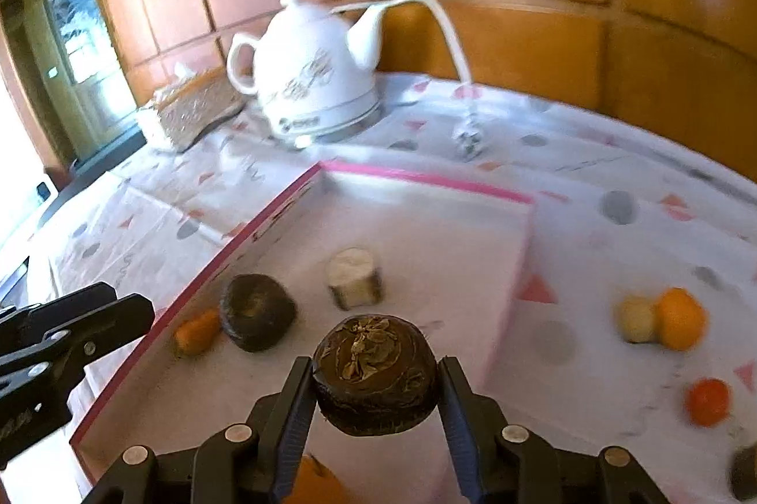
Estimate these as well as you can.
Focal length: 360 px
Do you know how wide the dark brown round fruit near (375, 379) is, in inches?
The estimated width of the dark brown round fruit near (375, 379) is 1.5 in.
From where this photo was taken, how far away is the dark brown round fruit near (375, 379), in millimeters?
The depth of the dark brown round fruit near (375, 379) is 99 mm.
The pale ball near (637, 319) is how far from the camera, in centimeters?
From the lens, the pale ball near (637, 319) is about 16.6 cm away.
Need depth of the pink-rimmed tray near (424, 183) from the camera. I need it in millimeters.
The camera is separated from the pink-rimmed tray near (424, 183) by 262 mm.
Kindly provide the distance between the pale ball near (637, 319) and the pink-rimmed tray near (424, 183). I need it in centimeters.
The pale ball near (637, 319) and the pink-rimmed tray near (424, 183) are 17.9 cm apart.
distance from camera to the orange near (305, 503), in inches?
Looking through the camera, the orange near (305, 503) is about 4.4 in away.
